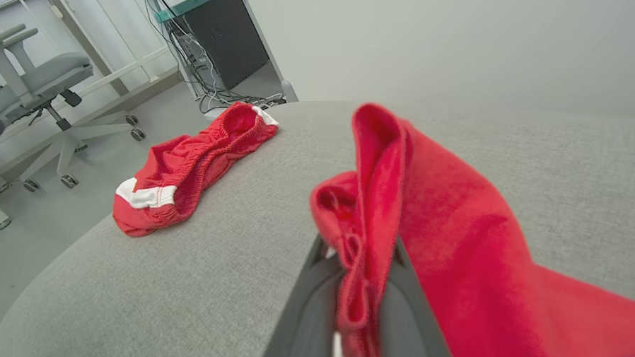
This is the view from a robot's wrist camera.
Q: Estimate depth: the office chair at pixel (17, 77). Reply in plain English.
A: I'd estimate 171.9 cm.
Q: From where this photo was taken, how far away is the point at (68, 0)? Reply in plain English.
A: 260.5 cm or so.
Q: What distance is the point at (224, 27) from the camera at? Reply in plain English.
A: About 208.4 cm.
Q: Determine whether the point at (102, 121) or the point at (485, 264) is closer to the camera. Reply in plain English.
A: The point at (485, 264) is nearer the lens.
